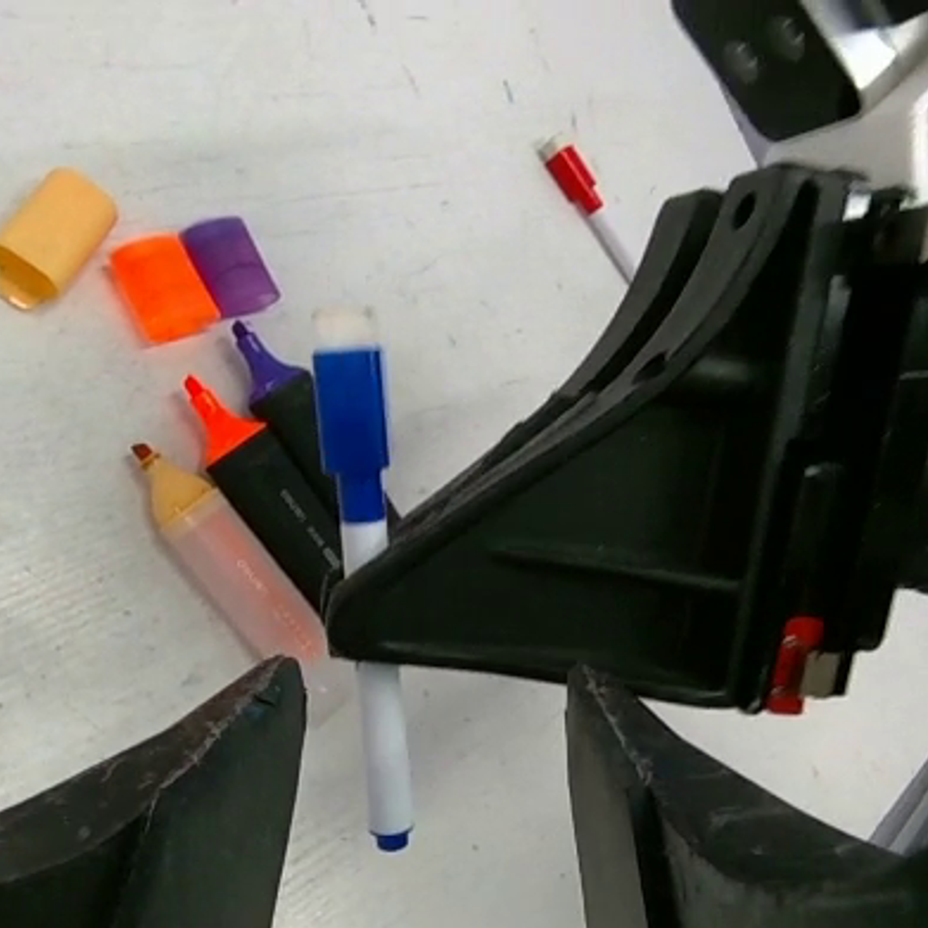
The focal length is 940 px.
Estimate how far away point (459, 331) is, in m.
0.399
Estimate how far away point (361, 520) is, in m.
0.179
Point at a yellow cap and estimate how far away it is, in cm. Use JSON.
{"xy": [67, 214], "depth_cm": 28.5}
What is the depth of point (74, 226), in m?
0.286
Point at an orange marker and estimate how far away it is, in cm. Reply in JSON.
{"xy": [210, 539], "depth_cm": 29.4}
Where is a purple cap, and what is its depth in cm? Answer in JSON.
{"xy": [221, 248], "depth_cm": 32.1}
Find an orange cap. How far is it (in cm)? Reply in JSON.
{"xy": [167, 297], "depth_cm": 30.4}
